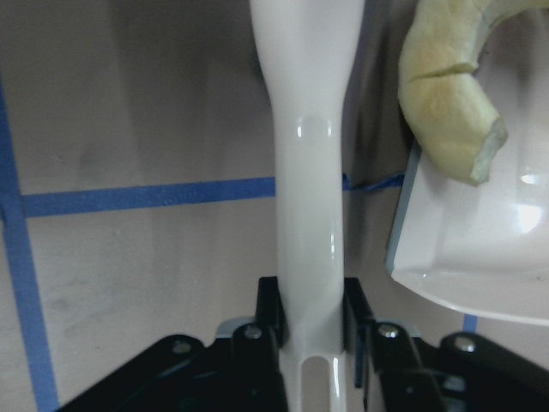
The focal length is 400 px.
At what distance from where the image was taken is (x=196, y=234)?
0.634 feet

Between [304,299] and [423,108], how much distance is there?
98mm

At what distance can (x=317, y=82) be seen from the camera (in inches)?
5.08

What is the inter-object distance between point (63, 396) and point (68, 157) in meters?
0.118

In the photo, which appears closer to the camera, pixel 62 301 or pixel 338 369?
pixel 338 369

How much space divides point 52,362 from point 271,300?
0.413 feet

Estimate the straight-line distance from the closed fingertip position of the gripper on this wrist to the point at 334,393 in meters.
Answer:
0.035

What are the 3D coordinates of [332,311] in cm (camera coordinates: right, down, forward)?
(1.7, 3.6, 13.5)

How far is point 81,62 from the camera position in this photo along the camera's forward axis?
0.164 m

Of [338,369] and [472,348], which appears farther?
[338,369]

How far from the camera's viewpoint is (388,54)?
0.195 m

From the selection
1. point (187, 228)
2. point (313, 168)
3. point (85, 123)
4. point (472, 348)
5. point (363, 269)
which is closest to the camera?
point (472, 348)

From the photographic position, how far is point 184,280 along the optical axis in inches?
7.76

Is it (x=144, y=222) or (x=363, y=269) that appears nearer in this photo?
(x=144, y=222)

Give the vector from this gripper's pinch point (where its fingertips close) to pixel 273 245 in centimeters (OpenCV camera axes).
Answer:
(-1.6, -1.8, 4.5)

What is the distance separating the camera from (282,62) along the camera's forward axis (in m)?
0.129

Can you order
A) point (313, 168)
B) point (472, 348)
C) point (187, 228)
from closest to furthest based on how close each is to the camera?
point (472, 348)
point (313, 168)
point (187, 228)

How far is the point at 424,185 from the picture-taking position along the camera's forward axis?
21.5 cm

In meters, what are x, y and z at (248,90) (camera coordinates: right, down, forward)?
(-0.015, -0.052, 0.183)

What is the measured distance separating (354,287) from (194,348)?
6.3cm

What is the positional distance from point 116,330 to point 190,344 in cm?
10.5

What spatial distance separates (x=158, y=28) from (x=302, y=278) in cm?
11.9

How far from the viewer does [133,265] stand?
0.621ft

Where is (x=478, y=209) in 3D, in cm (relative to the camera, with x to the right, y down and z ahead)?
(11.1, 0.3, 22.7)

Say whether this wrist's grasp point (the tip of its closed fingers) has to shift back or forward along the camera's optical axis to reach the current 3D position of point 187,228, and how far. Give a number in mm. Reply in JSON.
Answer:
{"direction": "forward", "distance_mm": 32}

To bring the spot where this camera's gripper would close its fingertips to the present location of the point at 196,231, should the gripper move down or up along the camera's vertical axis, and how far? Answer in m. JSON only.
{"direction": "up", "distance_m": 0.026}

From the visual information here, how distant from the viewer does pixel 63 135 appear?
169mm
